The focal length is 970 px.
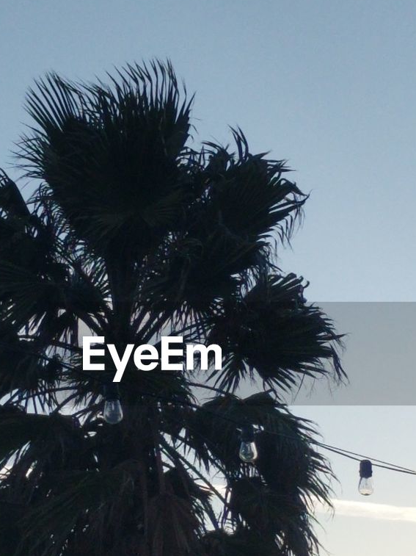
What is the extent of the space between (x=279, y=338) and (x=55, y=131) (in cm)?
346

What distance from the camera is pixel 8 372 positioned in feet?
34.6

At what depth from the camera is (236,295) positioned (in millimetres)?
11084

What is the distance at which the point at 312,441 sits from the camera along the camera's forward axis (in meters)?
11.3

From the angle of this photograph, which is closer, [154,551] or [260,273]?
[154,551]

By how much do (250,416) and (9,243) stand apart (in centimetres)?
337

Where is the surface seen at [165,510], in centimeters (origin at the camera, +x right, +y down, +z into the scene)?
(-42, 234, 963)

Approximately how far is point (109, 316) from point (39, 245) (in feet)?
3.97

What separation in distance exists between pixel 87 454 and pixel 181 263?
2.36m

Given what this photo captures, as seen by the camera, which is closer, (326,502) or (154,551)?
(154,551)

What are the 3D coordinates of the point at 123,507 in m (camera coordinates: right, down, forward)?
(-0.86, 2.34, 9.76)

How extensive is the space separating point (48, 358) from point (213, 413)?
1.83 metres

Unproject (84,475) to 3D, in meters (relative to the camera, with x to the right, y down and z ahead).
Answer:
(-1.23, 1.97, 9.53)

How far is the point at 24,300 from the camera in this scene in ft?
34.2

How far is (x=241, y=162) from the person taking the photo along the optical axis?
11.5 m

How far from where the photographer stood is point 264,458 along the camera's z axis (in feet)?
37.2

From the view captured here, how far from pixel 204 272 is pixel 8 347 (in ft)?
7.77

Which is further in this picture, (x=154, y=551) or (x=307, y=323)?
(x=307, y=323)

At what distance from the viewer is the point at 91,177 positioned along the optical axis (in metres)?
10.3

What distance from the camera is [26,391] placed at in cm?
1052

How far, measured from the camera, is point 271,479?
1135 centimetres
